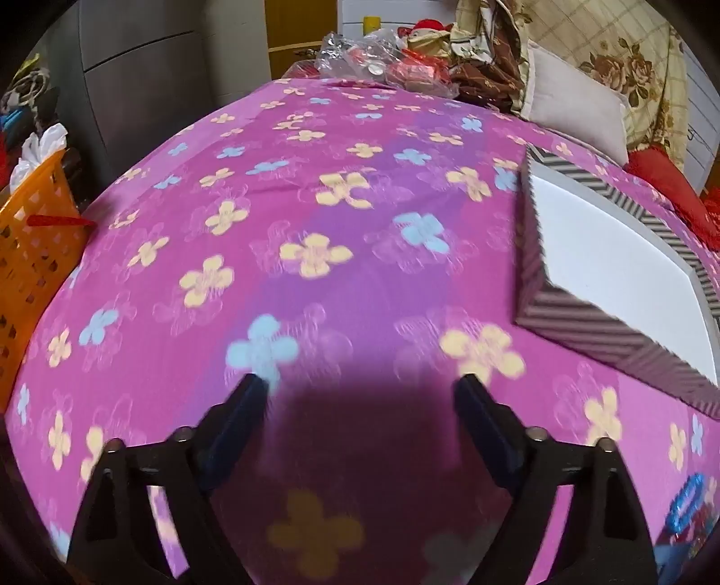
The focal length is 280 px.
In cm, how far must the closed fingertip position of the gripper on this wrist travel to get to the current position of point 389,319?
3.1

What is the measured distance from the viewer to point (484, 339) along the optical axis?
131 mm

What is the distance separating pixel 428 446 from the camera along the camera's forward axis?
0.10 metres

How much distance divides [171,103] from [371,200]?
1096 millimetres

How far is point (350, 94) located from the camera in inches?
16.86

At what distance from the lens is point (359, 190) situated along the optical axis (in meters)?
0.21

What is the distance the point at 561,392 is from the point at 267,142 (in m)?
0.37

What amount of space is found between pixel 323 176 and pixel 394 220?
0.282 ft

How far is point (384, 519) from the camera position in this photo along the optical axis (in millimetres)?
84

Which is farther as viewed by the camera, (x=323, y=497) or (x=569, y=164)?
(x=569, y=164)

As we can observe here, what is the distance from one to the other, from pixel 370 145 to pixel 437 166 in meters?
0.08

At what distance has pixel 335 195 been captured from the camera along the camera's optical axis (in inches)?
8.05

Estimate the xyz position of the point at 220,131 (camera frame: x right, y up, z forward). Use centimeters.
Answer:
(-22.0, 26.8, 33.3)

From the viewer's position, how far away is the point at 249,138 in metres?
0.30

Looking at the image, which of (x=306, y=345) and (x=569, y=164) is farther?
(x=569, y=164)

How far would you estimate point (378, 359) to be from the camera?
126 millimetres

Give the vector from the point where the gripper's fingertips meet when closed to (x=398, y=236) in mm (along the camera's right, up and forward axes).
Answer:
(25, 77, 44)

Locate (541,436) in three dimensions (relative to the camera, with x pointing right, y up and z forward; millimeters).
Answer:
(55, -41, 64)

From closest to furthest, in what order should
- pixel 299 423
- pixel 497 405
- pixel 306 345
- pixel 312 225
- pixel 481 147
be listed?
pixel 497 405
pixel 299 423
pixel 306 345
pixel 312 225
pixel 481 147

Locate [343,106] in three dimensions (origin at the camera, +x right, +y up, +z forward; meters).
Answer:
(-0.028, 0.316, 0.366)

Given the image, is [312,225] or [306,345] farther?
[312,225]

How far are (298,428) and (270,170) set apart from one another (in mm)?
230

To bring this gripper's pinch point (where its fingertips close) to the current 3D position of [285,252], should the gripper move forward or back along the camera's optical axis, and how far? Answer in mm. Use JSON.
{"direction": "forward", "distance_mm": 37}

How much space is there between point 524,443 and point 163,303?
0.640ft

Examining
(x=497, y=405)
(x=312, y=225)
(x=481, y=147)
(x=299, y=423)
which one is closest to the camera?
(x=497, y=405)

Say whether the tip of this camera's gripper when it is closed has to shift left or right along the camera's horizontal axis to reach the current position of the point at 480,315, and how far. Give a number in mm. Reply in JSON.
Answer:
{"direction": "right", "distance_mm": 65}

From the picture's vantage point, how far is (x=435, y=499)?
3.46 inches
